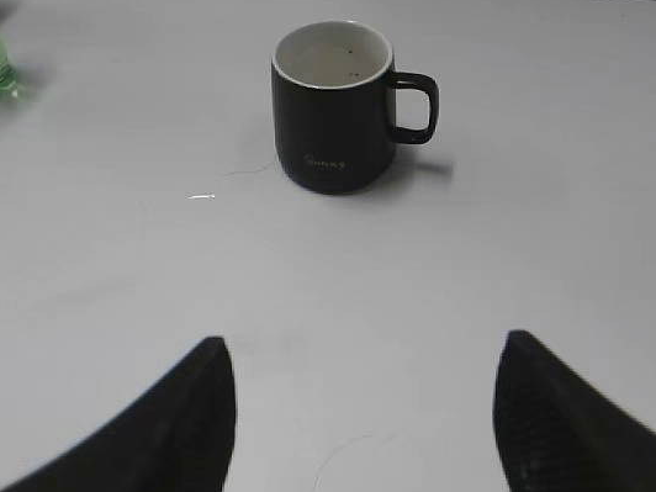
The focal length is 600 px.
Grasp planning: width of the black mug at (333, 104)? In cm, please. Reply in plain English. About 11 cm.
